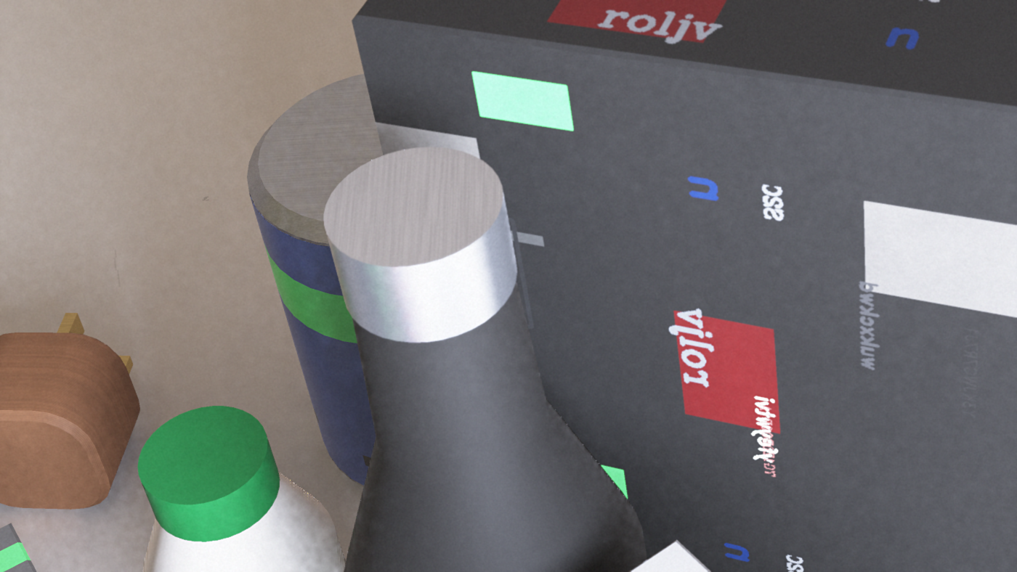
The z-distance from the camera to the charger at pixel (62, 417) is fifty-seven centimetres.
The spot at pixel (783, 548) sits forty centimetres from the camera.
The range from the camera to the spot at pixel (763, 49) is thirty-two centimetres.
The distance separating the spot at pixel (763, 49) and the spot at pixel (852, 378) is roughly seven centimetres.
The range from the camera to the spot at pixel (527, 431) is thirty-five centimetres.
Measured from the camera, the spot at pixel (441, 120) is thirty-five centimetres away.
